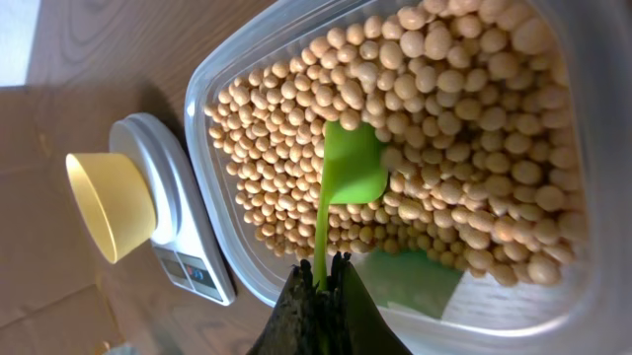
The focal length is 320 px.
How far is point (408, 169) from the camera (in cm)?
11.2
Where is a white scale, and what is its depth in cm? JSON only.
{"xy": [141, 138], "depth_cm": 30.5}
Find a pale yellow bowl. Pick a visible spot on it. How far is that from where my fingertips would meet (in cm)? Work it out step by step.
Where the fingertips would meet: pixel (312, 293), depth ~ 9.5 cm
Pale yellow bowl: pixel (113, 197), depth ~ 28.9 cm
Forward = object depth - fingertip depth = 28.9 - 9.5 = 19.4 cm
Right of the fingertips ~ -18.1 cm
Down from the fingertips ~ -1.5 cm
Total distance = sqrt(forward**2 + right**2 + down**2) = sqrt(19.4**2 + (-18.1)**2 + (-1.5)**2) = 26.6 cm
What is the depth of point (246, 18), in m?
0.21
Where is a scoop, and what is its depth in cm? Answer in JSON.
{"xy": [354, 173], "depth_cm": 11.4}
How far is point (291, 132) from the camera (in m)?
0.13
